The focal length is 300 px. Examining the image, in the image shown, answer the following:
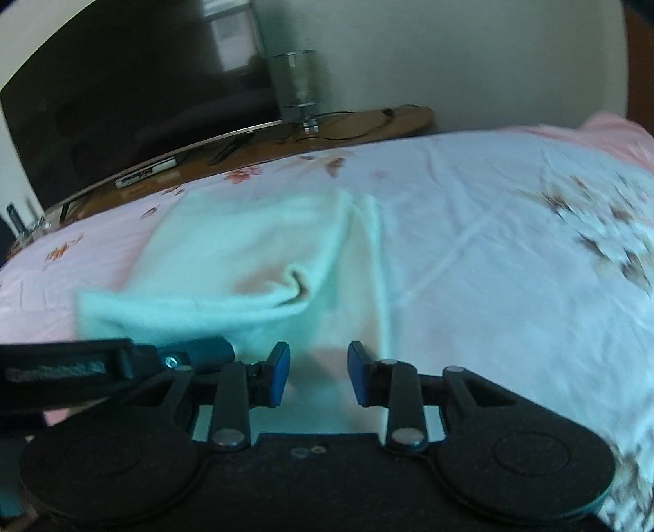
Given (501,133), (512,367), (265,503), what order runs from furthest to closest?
(501,133) > (512,367) > (265,503)

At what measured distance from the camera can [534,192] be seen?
0.283 m

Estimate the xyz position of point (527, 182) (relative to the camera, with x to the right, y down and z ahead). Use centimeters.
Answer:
(26.0, -11.8, 30.1)

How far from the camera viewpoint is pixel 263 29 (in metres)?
0.820

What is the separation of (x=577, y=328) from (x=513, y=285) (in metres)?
0.063

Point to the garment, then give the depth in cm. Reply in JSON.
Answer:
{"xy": [245, 246], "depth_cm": 22.4}

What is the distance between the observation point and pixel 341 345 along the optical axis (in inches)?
6.51

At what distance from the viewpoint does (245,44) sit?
0.671m

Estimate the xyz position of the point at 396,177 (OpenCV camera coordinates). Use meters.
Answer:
(0.097, -0.124, 0.358)

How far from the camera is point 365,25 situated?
31.93 inches

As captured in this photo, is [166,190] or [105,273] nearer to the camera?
[105,273]

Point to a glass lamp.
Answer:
(294,82)

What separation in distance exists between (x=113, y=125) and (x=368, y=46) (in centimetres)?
95.7

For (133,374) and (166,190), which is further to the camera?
(166,190)

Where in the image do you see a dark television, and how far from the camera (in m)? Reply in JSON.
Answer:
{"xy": [143, 89], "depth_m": 0.731}

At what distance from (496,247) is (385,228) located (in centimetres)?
10.4

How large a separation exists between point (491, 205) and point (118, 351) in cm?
33.4

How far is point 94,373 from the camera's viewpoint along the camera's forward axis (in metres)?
0.077

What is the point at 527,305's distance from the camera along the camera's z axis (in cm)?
18.0

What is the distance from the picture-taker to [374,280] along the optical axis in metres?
0.203
